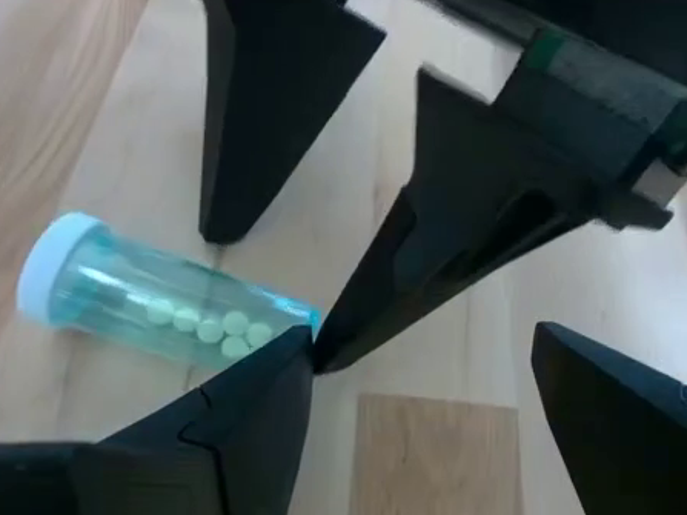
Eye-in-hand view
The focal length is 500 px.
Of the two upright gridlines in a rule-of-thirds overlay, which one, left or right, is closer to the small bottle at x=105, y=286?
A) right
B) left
B)
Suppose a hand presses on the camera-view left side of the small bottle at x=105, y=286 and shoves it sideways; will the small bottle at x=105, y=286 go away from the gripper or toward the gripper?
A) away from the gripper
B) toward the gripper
B)
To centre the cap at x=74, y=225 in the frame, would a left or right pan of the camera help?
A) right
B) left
B)
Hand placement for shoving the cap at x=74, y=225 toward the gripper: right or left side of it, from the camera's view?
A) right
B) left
B)
